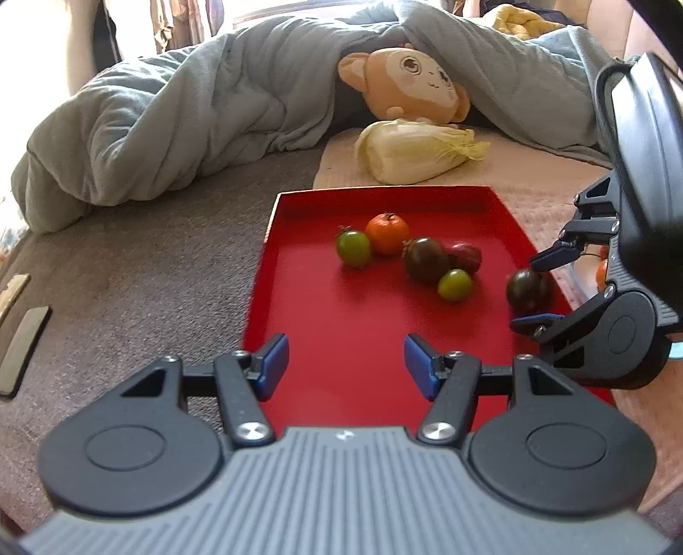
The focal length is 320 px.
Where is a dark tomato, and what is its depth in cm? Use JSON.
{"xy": [426, 261], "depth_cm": 24.8}
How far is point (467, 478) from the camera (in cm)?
4.2
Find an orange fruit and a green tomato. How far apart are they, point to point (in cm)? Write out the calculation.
Orange fruit: at (386, 234), depth ≈ 28.2 cm
Green tomato: at (353, 249), depth ≈ 27.4 cm
Gap across the image ≈ 3.3 cm
Depth gap = 28.2 − 27.4 = 0.8 cm
Distance = √(gap across the image² + depth gap²) = √(3.3² + 0.8²) = 3.4 cm
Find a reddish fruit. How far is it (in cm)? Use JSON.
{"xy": [468, 256], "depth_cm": 25.4}
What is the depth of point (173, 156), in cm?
38.7
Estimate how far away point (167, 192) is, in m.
0.46
